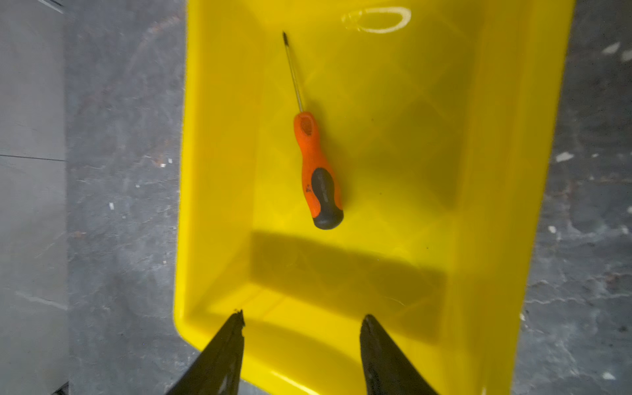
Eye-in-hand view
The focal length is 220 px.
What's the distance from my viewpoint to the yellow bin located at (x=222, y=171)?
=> Around 0.168 meters
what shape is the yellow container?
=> roughly rectangular with raised sides
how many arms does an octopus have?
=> an octopus has eight arms.
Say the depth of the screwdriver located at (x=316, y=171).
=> Around 0.156 meters
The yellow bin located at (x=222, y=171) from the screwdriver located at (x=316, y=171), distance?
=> Around 0.071 meters
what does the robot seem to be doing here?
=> picking up or dropping off a screwdriver
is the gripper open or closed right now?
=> it's open, with a clear gap between the two black fingers.
